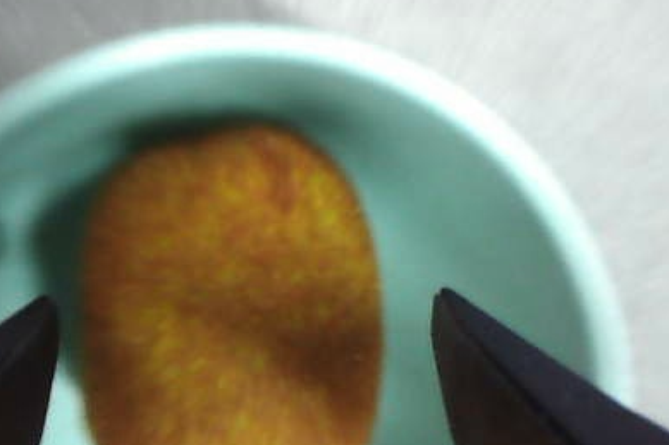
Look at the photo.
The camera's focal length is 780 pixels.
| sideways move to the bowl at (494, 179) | Right: 39 millimeters |
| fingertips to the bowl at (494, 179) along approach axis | 11 millimeters |
